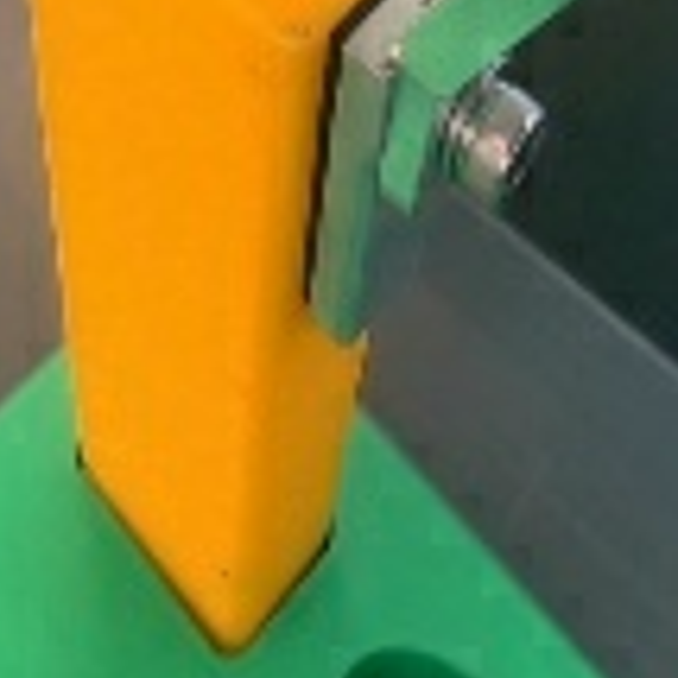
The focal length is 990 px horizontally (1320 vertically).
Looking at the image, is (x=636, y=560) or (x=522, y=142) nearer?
(x=522, y=142)

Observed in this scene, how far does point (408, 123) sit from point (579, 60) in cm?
20.2

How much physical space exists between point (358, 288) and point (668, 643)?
18.1cm

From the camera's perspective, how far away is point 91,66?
0.420 ft

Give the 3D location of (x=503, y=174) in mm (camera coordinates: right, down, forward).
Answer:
(16, -13, 107)

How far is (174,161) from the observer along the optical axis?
0.12 meters

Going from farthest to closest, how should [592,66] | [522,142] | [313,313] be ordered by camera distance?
1. [592,66]
2. [313,313]
3. [522,142]

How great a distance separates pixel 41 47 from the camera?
13.4 centimetres

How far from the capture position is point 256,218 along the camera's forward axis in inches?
4.73

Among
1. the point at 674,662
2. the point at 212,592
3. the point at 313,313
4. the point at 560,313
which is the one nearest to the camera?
the point at 313,313

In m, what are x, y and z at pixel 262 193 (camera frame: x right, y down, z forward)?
(-0.009, -0.013, 0.117)

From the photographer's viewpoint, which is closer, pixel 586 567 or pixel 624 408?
pixel 586 567

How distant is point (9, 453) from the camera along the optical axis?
209 millimetres

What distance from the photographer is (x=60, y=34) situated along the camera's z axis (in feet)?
0.43

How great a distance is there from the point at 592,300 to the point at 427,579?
127 millimetres

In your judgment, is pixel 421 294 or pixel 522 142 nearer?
pixel 522 142

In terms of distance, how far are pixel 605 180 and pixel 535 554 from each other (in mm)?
85

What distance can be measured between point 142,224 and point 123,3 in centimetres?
2.9

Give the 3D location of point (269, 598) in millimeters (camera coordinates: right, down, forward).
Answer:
(-14, 38, 195)

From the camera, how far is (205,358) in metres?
0.14

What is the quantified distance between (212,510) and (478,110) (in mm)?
84

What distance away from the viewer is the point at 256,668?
7.86 inches

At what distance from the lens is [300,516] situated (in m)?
0.19
